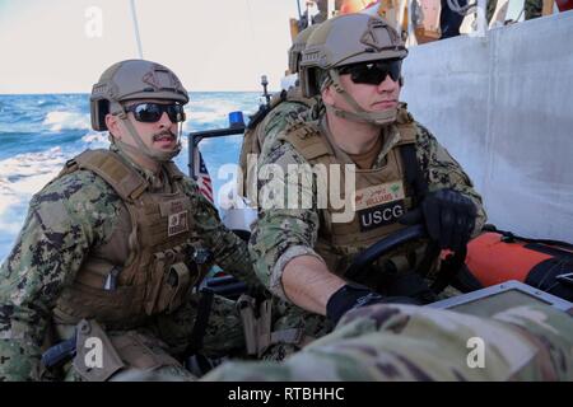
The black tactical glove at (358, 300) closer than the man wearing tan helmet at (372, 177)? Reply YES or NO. YES.
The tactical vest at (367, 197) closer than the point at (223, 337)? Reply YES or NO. YES.
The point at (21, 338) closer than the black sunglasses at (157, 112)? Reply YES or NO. YES.
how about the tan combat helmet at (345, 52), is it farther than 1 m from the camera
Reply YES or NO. YES.
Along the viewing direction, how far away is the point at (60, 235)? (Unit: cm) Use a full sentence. Along the camera's viewing axis, the point at (60, 235) is 206.8 cm out.
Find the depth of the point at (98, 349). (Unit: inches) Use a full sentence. From the lens, the point at (98, 349) is about 79.5 in away.
